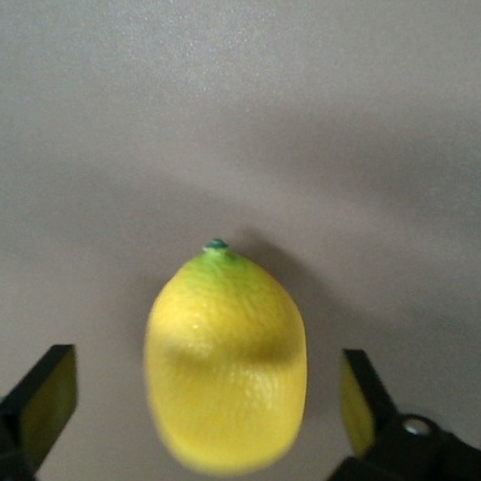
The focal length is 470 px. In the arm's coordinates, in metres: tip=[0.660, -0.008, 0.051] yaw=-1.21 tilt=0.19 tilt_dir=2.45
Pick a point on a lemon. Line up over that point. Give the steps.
Lemon: pixel (226, 361)
Where the gripper would land: (209, 373)
Gap right in the picture: about 0.009 m
Gap up in the picture: about 0.013 m
Picture right, in the arm's axes = (cos(yaw), sin(yaw)) = (cos(-1.21), sin(-1.21)) = (0.353, -0.936)
Picture up, in the arm's axes = (-sin(yaw), cos(yaw)) = (0.936, 0.353)
Move = gap right * picture right + gap up * picture up = 0.009 * (0.353, -0.936) + 0.013 * (0.936, 0.353) = (0.015, -0.004) m
Target = tip + move = (0.660, -0.008) + (0.015, -0.004) = (0.675, -0.012) m
Length of the move = sqrt(0.015^2 + (-0.004)^2) = 0.016 m
Lined up before moving (within 0.02 m)? 0.016 < 0.02, so yes
